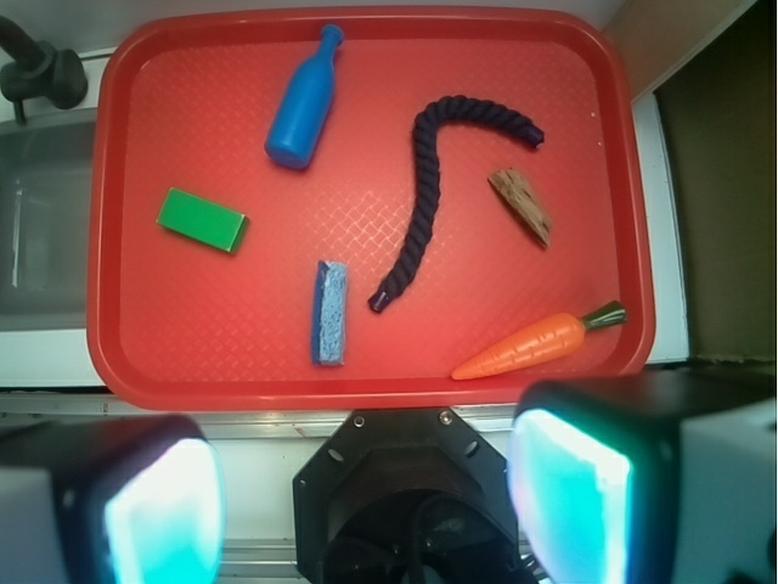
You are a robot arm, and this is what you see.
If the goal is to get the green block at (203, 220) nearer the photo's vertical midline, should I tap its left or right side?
left
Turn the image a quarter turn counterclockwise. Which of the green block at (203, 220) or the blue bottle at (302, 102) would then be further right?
the green block
